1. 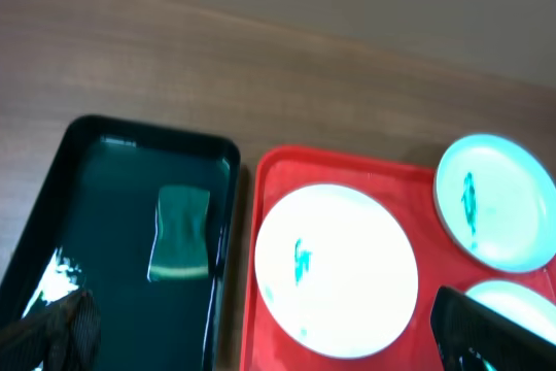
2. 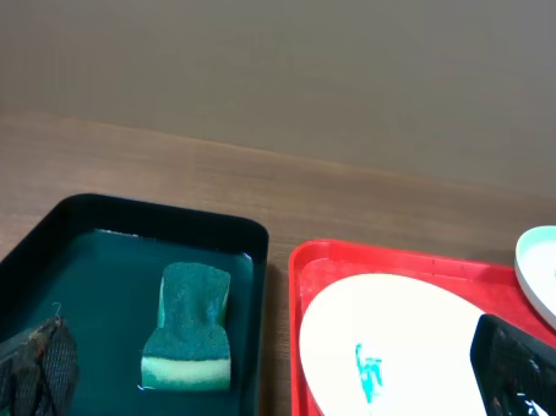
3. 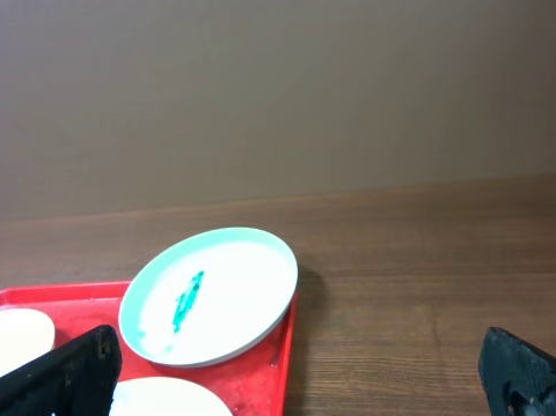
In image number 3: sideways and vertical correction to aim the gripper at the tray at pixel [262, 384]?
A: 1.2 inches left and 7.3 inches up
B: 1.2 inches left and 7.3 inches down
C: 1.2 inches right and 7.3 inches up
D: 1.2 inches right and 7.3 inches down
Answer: B
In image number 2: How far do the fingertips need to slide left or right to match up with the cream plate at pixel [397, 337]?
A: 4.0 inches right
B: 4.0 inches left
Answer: A
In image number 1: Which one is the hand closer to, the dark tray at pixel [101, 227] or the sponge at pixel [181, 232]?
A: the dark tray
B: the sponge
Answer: B
